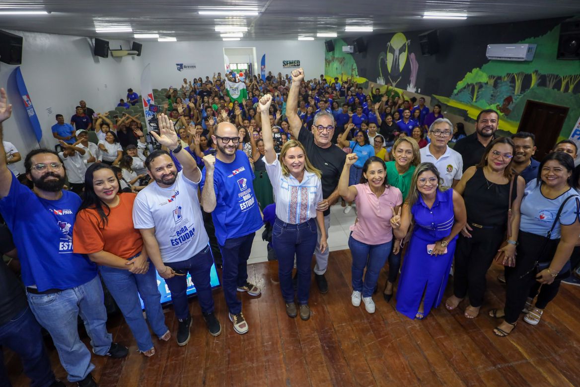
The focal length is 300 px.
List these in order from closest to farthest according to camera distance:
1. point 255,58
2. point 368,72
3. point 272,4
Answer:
point 272,4, point 368,72, point 255,58

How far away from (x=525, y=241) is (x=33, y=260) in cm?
352

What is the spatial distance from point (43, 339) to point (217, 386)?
5.28ft

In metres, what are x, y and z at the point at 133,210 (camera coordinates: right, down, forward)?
(-1.08, 0.12, 2.08)

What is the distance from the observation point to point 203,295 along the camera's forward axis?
8.54 feet

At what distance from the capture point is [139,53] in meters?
16.4

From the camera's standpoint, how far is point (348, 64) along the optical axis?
16.7 metres

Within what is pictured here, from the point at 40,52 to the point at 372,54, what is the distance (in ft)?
39.6

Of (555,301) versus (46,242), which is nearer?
(46,242)

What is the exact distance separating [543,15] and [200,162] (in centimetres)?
638

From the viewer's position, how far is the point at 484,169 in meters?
2.40

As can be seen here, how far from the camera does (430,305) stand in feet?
8.99

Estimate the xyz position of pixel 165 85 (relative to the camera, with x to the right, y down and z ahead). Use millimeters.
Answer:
(-7756, -6712, 18721)

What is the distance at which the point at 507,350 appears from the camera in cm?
242

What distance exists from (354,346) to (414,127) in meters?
4.72

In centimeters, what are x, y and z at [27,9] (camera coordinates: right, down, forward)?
(-374, -262, 435)

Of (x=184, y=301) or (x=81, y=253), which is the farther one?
(x=184, y=301)

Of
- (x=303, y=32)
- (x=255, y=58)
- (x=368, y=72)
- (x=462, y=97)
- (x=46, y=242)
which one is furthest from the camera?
(x=255, y=58)

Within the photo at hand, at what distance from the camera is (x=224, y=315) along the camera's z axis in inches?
114

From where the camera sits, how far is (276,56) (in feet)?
64.8

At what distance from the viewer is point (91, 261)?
209 cm

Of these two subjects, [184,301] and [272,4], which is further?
[272,4]

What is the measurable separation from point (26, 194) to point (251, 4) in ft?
12.6
